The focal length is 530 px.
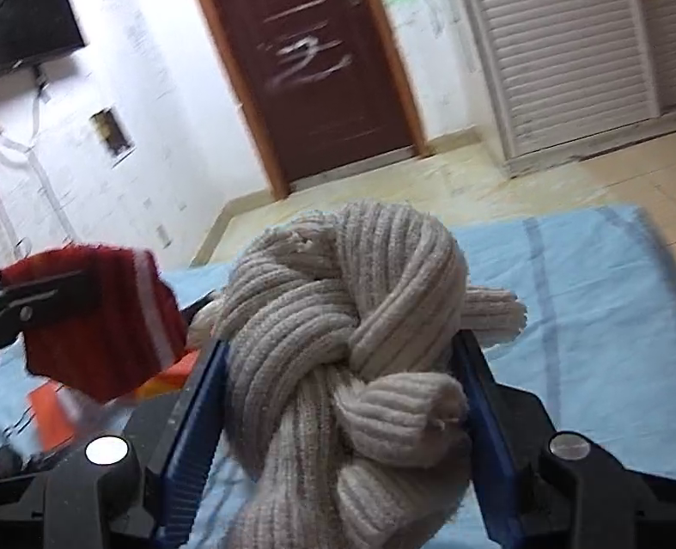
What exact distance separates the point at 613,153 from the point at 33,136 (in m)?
2.262

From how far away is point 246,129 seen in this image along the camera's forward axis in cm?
271.9

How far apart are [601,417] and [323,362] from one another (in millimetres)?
168

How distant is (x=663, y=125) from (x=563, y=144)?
1.686 ft

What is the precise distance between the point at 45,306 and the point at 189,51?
270.0cm

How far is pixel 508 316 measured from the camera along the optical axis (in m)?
0.144

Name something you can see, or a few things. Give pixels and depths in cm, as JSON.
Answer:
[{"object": "knotted beige knitted cloth", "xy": [351, 372], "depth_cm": 11.0}]

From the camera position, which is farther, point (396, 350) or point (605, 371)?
point (605, 371)

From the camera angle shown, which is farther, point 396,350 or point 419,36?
point 419,36

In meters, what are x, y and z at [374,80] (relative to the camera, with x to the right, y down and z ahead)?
(0.189, -1.004, 2.605)

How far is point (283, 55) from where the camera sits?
101.02 inches

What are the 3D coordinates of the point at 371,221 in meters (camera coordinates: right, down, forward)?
(0.008, -0.013, 0.124)

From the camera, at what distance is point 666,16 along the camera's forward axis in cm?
178.9

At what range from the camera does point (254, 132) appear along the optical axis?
2731 millimetres

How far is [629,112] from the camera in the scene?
2.001 m

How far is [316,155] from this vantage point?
2.835m

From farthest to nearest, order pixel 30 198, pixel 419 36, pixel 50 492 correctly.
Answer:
pixel 419 36 > pixel 30 198 > pixel 50 492

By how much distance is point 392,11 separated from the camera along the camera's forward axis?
238.6 centimetres
